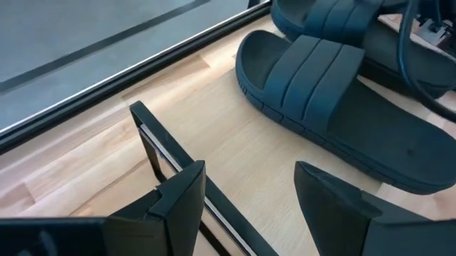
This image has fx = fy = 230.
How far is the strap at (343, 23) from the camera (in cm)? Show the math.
Physical size: about 7.1 cm
Edges: (304, 23), (370, 23)
Size in pixels = 370 - 304 = 66 px
Distance from the camera = focal length * physical size / size in pixels = 230 * 7.1 / 66 = 24.7 cm
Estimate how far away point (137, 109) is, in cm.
19.1
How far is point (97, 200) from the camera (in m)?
0.32
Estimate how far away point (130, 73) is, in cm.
41.8
